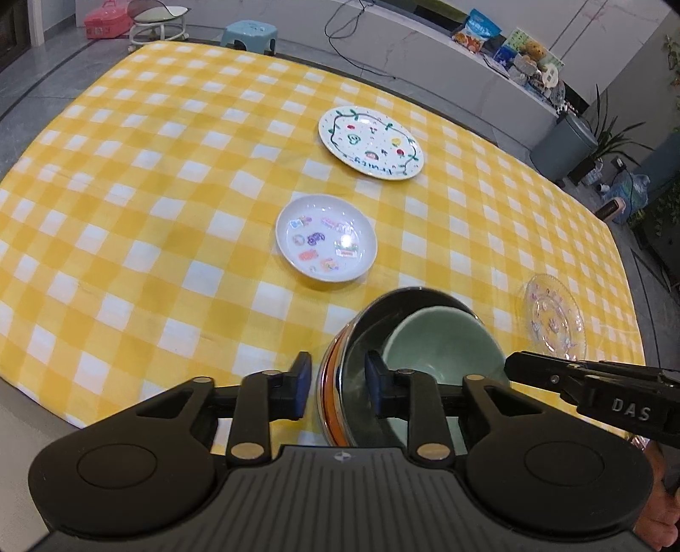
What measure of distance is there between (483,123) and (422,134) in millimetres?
1380

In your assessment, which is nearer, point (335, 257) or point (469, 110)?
point (335, 257)

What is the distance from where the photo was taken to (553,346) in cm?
34.7

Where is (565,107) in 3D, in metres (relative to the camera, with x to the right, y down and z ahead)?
(1.333, -1.045, 1.313)

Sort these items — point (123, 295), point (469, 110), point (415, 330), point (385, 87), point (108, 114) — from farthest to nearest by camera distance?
point (469, 110) > point (385, 87) > point (108, 114) > point (123, 295) > point (415, 330)

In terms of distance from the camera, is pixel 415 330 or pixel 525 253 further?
pixel 525 253

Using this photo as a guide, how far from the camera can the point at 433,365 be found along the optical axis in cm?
18.7

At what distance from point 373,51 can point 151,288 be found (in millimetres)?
1595

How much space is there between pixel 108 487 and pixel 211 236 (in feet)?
0.824

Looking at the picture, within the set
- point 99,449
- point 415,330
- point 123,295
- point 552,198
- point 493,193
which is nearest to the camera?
point 99,449

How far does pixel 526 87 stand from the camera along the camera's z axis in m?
1.290

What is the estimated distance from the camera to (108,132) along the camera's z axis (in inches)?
10.86

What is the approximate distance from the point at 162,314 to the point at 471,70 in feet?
5.607

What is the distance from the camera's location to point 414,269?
0.322 meters

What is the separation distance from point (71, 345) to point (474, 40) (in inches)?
76.51

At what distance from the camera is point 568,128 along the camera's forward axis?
119.7cm

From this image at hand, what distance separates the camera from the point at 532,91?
51.02 inches

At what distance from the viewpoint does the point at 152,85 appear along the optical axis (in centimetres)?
33.1

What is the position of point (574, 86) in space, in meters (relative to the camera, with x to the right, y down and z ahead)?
(1.439, -1.216, 1.264)

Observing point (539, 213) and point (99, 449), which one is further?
point (539, 213)

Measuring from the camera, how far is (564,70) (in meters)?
1.208

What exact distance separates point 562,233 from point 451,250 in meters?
0.315

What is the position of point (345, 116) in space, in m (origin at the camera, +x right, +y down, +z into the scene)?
(0.005, -0.228, 0.393)
